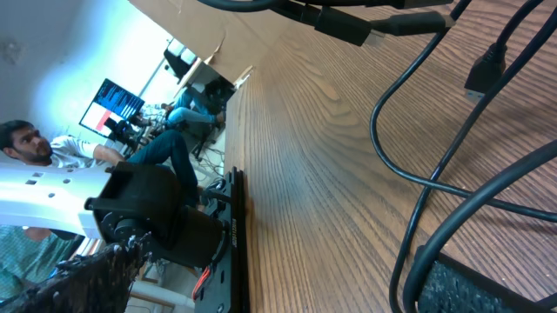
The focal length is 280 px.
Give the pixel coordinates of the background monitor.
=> 111,103
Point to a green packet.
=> Not found
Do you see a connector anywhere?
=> Yes
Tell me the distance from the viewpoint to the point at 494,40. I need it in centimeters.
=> 23.6cm
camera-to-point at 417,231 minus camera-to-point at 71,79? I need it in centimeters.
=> -321.1cm
